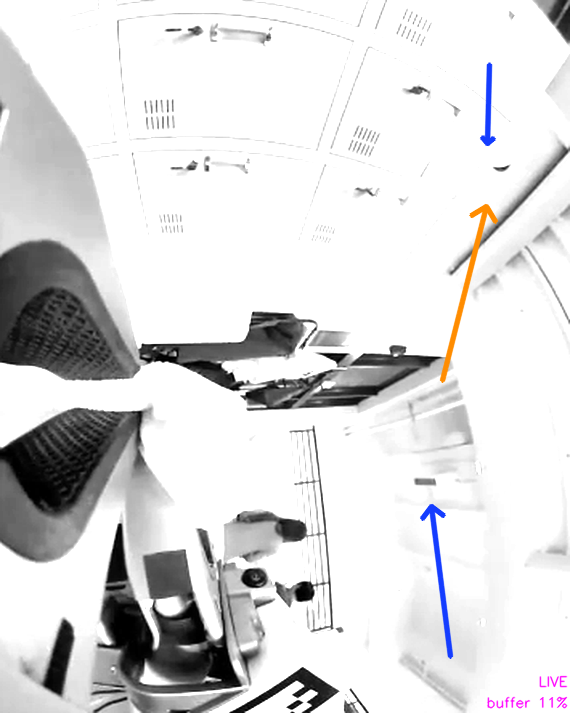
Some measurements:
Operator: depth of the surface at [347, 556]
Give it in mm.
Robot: 4930 mm.
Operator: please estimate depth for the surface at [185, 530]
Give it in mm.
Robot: 82 mm.
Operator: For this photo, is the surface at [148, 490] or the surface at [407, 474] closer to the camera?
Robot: The surface at [148, 490].
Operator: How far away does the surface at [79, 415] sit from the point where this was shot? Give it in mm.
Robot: 86 mm.
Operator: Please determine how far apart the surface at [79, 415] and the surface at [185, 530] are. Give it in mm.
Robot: 72 mm.
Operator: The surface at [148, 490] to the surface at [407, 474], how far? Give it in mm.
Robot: 5889 mm.
